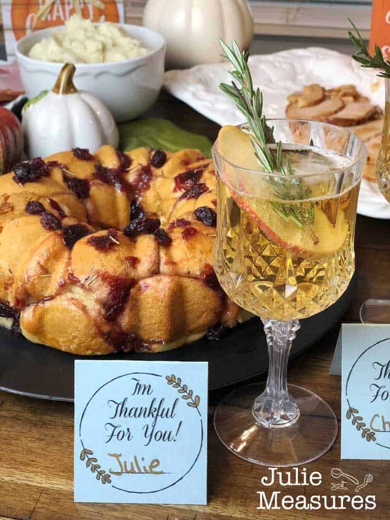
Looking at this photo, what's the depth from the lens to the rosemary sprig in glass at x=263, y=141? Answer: about 54.5 centimetres
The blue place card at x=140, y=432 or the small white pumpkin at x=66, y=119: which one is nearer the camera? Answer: the blue place card
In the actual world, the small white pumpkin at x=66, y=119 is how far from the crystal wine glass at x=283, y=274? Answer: about 33.7 centimetres
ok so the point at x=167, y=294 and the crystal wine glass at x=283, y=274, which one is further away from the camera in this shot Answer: the point at x=167, y=294
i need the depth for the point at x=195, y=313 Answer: about 65.6 centimetres
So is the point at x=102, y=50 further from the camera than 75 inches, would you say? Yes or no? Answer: no
